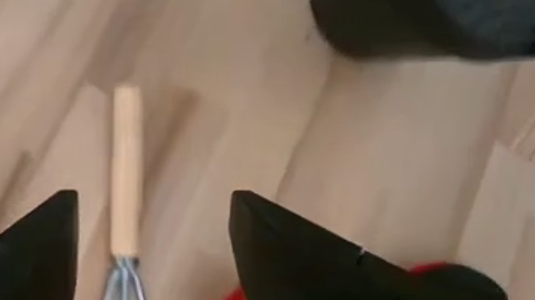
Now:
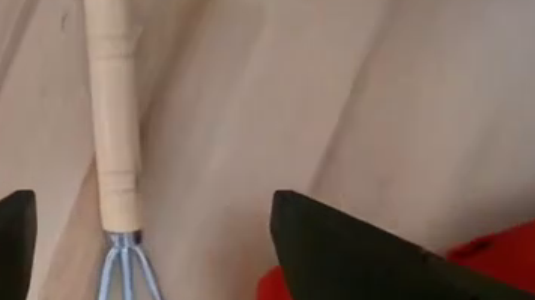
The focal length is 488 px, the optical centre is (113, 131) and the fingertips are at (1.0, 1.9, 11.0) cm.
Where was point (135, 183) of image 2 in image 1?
[137, 220]
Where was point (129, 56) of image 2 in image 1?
[141, 134]
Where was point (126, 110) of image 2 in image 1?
[136, 170]
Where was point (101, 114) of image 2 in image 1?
[119, 171]
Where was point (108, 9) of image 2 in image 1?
[131, 102]
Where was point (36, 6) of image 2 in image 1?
[78, 96]
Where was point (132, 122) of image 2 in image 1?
[139, 178]
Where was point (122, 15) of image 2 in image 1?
[139, 107]
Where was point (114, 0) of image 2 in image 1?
[135, 97]
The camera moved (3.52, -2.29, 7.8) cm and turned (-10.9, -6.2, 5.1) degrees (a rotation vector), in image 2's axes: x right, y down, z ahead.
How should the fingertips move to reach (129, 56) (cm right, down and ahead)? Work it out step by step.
Match in image 1: (141, 134)
Lens distortion: small
Corrected for the turn = (141, 134) rotated by (10.9, 6.2, -5.1) degrees = (192, 35)
Shift in x = 192 - 129 = 63 px
Pixels from centre = 192 - 113 = 79 px
Depth = (focal length * move right - pixels from centre * move ahead) / shift = (488 * 3.52 - 79 * 7.8) / 63 = (1717.76 - 616.2) / 63 = 1101.56 / 63 = 17.5 cm
Right of the camera = (x - centre x) * depth / focal length = (129 - 113) * 17.5 / 488 = 0.6 cm
Down from the camera = (y - centre y) * depth / focal length = (56 - 131) * 17.5 / 488 = -2.7 cm
From the fingertips = (right, down, depth) - fingertips = (0.6, -2.7, 17.5) - (1.0, 1.9, 11.0) = (-0.4, -4.6, 6.5) cm
Between the fingers? no
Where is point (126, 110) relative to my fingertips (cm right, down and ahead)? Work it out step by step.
Match in image 1: (136, 170)
Lens distortion: small
Corrected for the turn = (136, 170) rotated by (10.9, 6.2, -5.1) degrees = (189, 72)
Shift in x = 189 - 126 = 63 px
Pixels from centre = 189 - 113 = 76 px
Depth = (focal length * move right - pixels from centre * move ahead) / shift = (488 * 3.52 - 76 * 7.8) / 63 = (1717.76 - 592.8) / 63 = 1124.96 / 63 = 17.9 cm
Right of the camera = (x - centre x) * depth / focal length = (126 - 113) * 17.9 / 488 = 0.5 cm
Down from the camera = (y - centre y) * depth / focal length = (110 - 131) * 17.9 / 488 = -0.8 cm
From the fingertips = (right, down, depth) - fingertips = (0.5, -0.8, 17.9) - (1.0, 1.9, 11.0) = (-0.5, -2.7, 6.9) cm
Between the fingers? no
